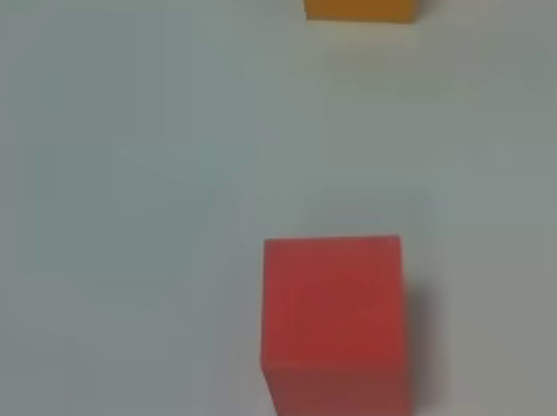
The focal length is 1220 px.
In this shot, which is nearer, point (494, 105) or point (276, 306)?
point (276, 306)

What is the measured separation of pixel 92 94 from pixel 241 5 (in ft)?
0.227

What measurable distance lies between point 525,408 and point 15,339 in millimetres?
163

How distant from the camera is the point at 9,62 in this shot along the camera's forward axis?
477mm

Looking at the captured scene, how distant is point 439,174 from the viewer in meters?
0.423

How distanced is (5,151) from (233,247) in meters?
0.100

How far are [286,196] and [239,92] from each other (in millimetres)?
51

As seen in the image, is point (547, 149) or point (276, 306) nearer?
point (276, 306)

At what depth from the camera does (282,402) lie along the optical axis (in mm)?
370

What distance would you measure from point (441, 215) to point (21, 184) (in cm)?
15.1

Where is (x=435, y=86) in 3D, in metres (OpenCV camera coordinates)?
(0.056, -0.044, 0.444)

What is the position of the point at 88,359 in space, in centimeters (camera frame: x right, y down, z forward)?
(-6.1, 4.9, 40.0)

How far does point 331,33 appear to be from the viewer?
18.28 inches

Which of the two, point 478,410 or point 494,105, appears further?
point 494,105

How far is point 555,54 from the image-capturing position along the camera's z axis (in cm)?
44.5

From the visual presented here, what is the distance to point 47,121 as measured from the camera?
458 millimetres

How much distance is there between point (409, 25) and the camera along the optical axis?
462 millimetres

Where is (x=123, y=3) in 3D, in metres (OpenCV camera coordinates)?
(-0.062, -0.082, 0.487)

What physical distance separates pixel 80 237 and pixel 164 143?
0.047 meters

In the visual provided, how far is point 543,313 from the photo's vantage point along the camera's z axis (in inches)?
15.34

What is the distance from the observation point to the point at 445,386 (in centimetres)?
38.0
